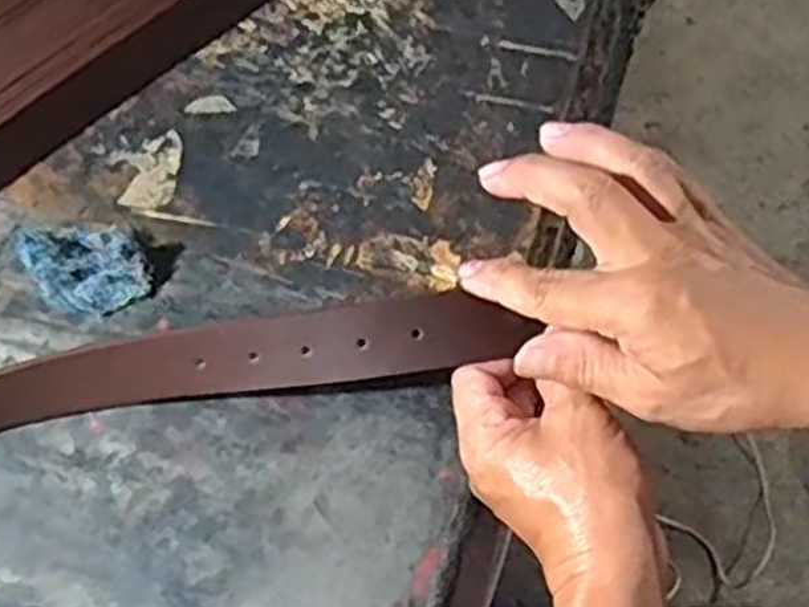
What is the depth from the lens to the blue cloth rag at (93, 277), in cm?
46.4
